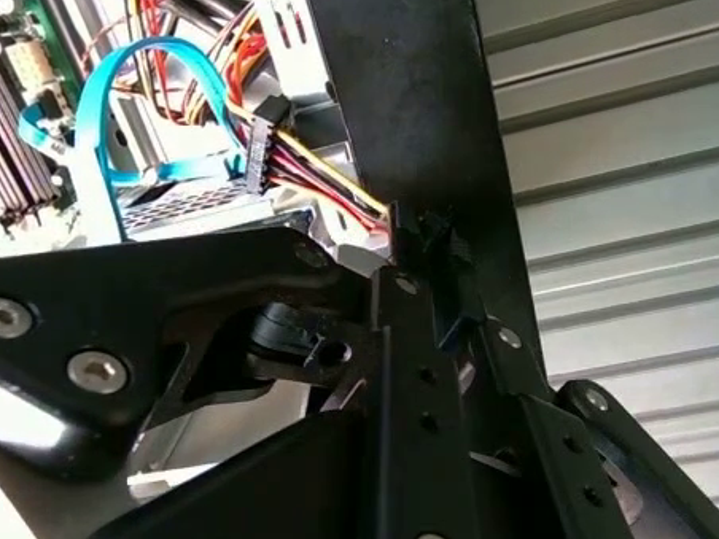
Query: Distance from camera: which is greater, the surface at 250,310 or the surface at 470,482?
Result: The surface at 250,310.
Query: distance camera the surface at 24,490
Result: Roughly 0.066 meters.
Query: Find out if the surface at 309,159 is farther than 0.07 meters from the camera
Yes or no?
Result: Yes.
Query: I'd like the distance from the camera to the surface at 398,0.
Result: Roughly 0.138 meters.
Query: depth of the surface at 107,317
Result: Roughly 0.080 meters.
